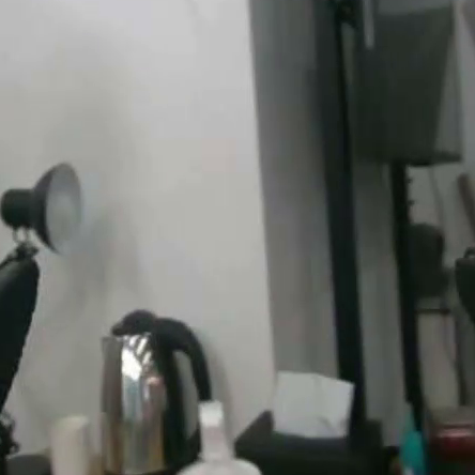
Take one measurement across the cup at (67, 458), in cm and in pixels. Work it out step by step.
Actual size ≈ 6.8 cm
Opposite edges: (50, 458), (90, 458)
Size in the image = 90 - 50 = 40 px
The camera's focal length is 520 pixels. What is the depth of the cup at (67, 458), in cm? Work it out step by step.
Depth = focal length · actual size / size in the image = 520 · 6.8 / 40 = 88.4 cm
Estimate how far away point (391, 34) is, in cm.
77.3
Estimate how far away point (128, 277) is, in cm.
103.6
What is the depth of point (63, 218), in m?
0.90
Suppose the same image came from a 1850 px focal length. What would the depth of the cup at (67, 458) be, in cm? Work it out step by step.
Depth = focal length · actual size / size in the image = 1850 · 6.8 / 40 = 314.5 cm
